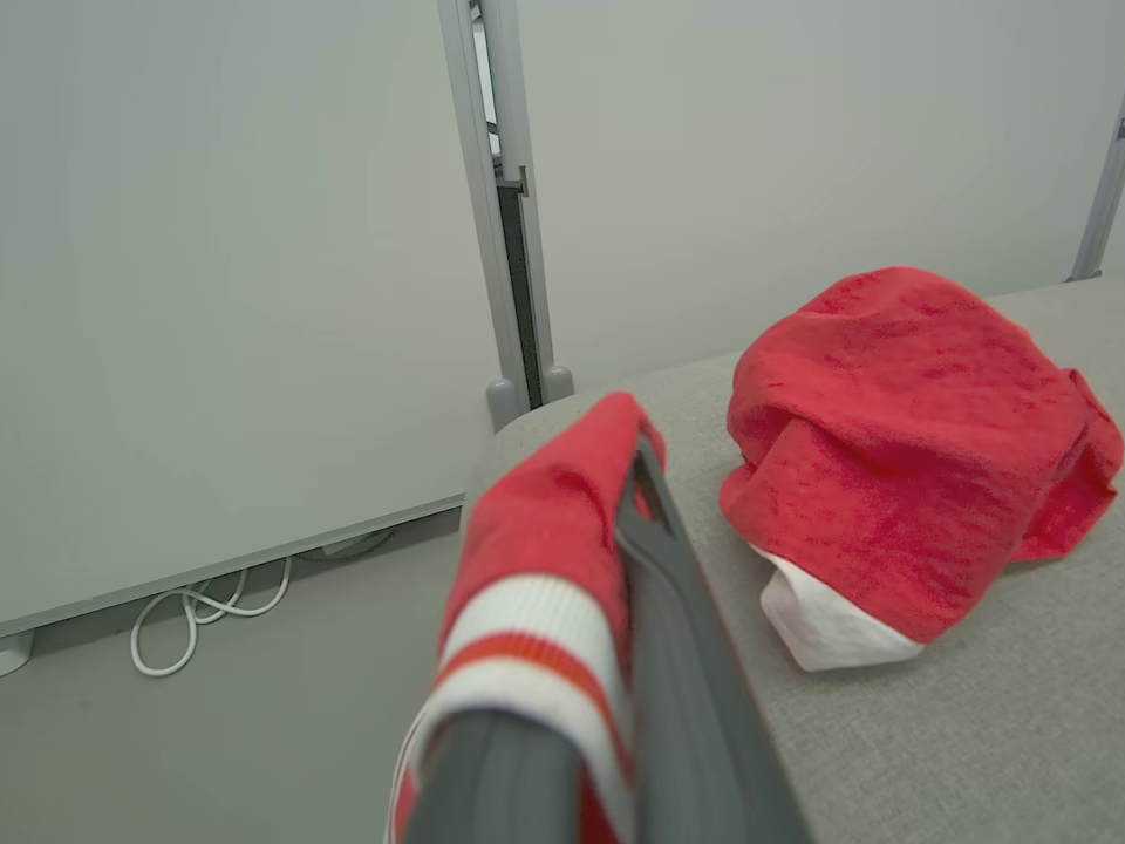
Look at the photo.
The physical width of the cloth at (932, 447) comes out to thirteen centimetres.
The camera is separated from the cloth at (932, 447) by twenty centimetres.
